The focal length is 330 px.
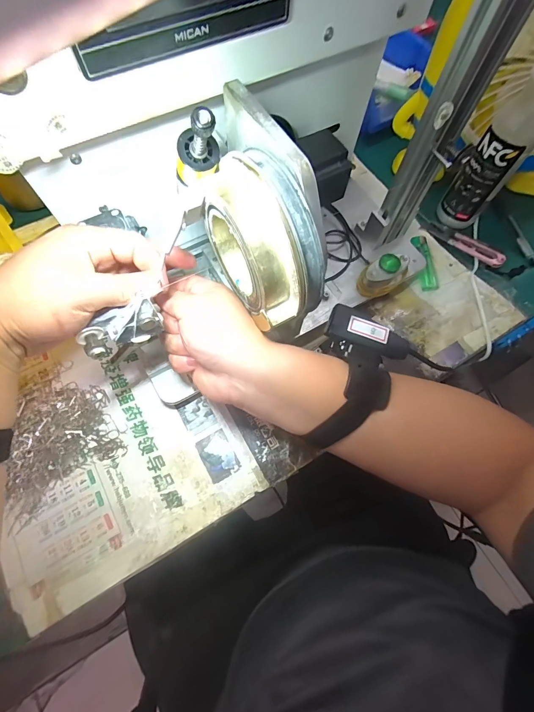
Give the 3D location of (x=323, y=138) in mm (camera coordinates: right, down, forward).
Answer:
(59, -228, 343)

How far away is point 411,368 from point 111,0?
0.366m

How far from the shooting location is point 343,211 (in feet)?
1.571

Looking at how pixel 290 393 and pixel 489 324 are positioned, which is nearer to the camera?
pixel 290 393

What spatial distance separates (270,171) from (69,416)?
0.299 metres

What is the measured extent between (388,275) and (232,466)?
0.262m

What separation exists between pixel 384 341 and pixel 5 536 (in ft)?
1.252

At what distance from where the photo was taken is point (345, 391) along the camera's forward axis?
0.812ft

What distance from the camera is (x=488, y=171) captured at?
36.1 centimetres

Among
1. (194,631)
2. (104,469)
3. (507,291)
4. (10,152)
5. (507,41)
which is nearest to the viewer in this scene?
(10,152)

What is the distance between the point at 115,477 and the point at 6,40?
323 millimetres

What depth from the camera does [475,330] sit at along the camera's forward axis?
1.226 ft

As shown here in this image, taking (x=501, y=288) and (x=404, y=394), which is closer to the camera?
(x=404, y=394)

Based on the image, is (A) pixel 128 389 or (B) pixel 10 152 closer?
(B) pixel 10 152

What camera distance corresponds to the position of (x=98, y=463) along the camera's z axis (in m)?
0.324

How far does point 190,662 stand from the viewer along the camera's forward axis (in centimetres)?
42.1

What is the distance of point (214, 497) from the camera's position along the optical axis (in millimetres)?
316

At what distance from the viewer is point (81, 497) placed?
1.027 feet

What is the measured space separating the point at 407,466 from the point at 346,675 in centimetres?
16.3

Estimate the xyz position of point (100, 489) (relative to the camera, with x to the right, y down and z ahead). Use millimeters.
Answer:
(-160, 128, 316)

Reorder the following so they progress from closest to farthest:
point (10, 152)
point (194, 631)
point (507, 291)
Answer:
point (10, 152) → point (507, 291) → point (194, 631)

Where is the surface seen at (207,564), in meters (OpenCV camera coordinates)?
(-0.087, 0.307, 0.484)

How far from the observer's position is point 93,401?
13.52 inches
